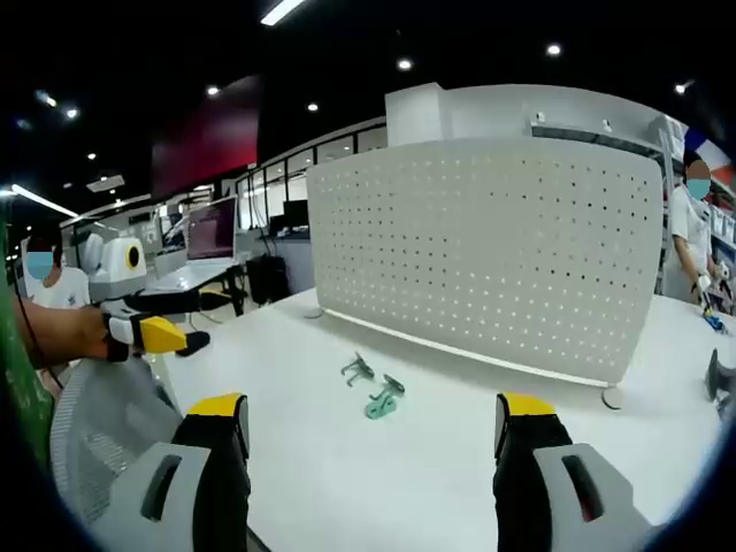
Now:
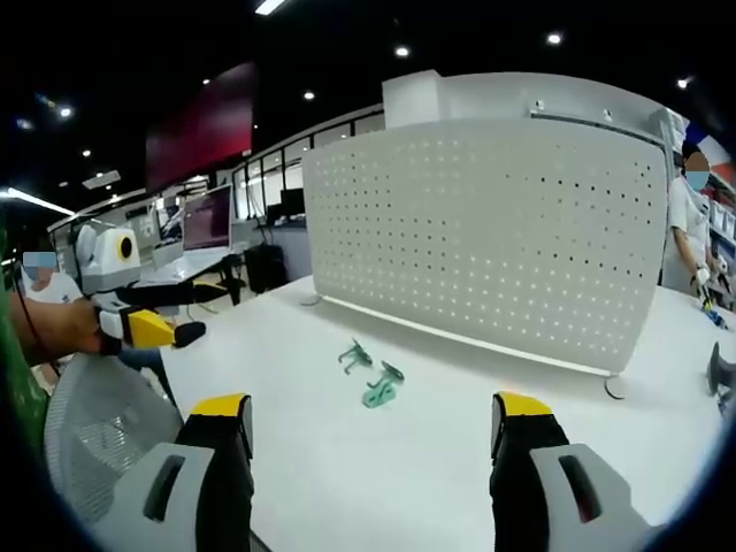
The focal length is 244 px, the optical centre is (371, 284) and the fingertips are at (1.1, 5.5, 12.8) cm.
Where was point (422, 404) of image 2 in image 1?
[424, 416]
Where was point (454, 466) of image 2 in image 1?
[454, 475]
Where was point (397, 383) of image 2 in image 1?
[398, 395]
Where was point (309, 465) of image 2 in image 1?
[312, 473]
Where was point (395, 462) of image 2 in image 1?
[395, 472]
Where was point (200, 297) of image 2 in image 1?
[206, 305]
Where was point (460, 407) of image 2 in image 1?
[460, 419]
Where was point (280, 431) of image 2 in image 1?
[283, 441]
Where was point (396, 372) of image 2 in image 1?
[397, 384]
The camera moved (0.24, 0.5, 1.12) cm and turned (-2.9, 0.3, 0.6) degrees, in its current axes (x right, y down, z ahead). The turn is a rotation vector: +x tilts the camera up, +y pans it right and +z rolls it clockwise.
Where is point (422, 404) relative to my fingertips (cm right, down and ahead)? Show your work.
Match in image 1: (424, 416)
Lens distortion: too large to triangulate
Depth by eye: about 28.5 cm
Right of the camera: about 6.6 cm
Down from the camera: about 15.6 cm
Offset = (right, down, depth) - fingertips = (6.6, 15.6, 28.5) - (1.1, 5.5, 12.8) = (5.5, 10.1, 15.7) cm
Between the fingers? no
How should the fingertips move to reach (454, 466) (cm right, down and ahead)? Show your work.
Match in image 1: (454, 475)
Lens distortion: too large to triangulate
Depth by eye: about 19.2 cm
Right of the camera: about 8.7 cm
Down from the camera: about 19.1 cm
Offset = (right, down, depth) - fingertips = (8.7, 19.1, 19.2) - (1.1, 5.5, 12.8) = (7.6, 13.6, 6.4) cm
Between the fingers? no
